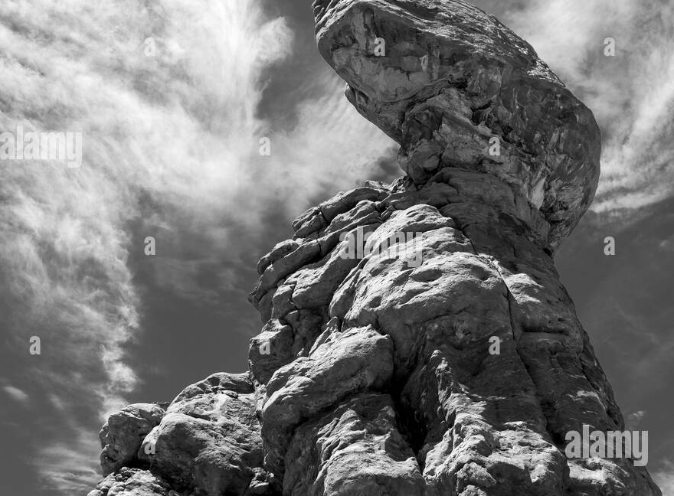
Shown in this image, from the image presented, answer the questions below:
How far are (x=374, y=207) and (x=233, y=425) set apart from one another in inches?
539

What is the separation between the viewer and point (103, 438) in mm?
36974

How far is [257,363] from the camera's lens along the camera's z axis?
39.7m

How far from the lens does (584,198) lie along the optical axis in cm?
4329

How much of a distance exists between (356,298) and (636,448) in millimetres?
12949

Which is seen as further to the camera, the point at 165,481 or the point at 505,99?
the point at 505,99

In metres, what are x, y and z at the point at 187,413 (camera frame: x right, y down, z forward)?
(-6.99, 7.76, 36.58)

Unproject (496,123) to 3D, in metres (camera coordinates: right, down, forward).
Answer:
(8.33, -6.49, 40.54)

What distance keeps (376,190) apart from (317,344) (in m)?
12.4

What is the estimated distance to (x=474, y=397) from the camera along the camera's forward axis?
2770 cm

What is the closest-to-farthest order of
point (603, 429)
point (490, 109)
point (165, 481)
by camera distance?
point (603, 429)
point (165, 481)
point (490, 109)

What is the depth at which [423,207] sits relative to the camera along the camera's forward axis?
3719 centimetres

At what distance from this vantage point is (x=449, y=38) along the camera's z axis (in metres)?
40.7

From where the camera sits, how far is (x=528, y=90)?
134ft

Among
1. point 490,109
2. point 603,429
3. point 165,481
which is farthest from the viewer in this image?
point 490,109

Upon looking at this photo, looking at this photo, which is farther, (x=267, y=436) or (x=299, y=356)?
(x=299, y=356)

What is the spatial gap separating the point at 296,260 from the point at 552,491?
22.0 metres

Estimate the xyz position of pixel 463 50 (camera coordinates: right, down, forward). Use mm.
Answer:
(6577, -10207, 40524)

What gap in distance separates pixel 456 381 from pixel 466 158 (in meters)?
15.8

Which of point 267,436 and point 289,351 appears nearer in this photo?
point 267,436

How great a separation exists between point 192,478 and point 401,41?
78.0ft

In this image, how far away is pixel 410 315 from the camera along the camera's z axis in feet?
100

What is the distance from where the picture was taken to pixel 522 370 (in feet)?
94.6
